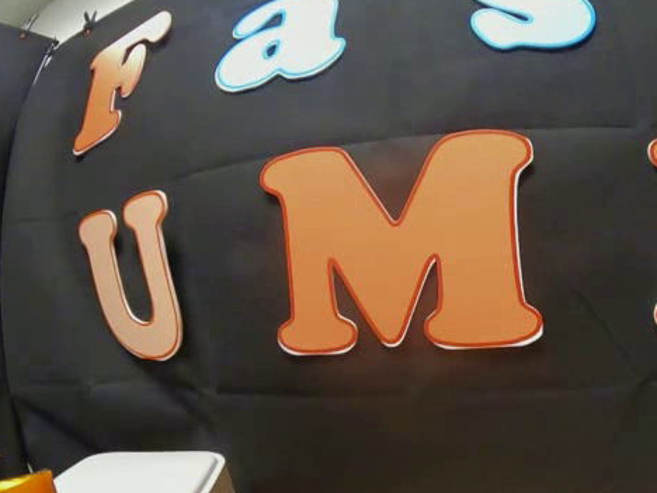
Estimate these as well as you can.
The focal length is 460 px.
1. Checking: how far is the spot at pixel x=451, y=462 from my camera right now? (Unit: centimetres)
54.3 centimetres or so.
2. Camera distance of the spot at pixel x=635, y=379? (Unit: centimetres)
Approximately 46.1 centimetres.
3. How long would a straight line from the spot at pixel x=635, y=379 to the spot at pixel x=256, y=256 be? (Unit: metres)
My estimate is 0.555 metres.
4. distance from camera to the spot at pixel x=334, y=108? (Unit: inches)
The depth is 25.9 inches.
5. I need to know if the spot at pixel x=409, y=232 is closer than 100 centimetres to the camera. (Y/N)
Y
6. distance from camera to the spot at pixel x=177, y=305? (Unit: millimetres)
Roughly 729 millimetres from the viewpoint.
